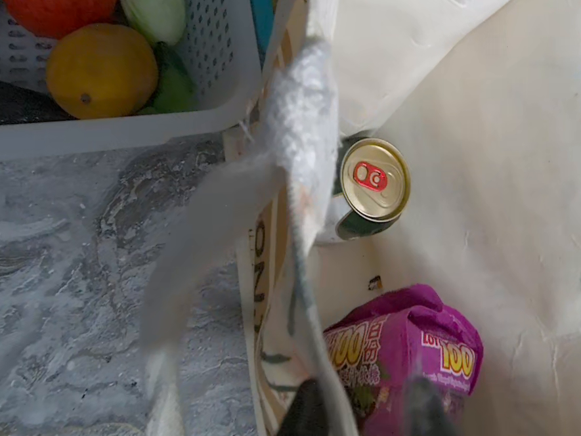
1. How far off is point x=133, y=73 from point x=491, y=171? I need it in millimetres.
245 millimetres
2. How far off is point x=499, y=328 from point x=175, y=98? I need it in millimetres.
282 millimetres
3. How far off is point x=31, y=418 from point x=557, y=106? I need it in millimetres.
362 millimetres
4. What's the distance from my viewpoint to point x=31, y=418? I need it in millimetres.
329 millimetres
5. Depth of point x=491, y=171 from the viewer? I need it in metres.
0.269 metres
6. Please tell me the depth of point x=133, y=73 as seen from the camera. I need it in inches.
12.1 inches
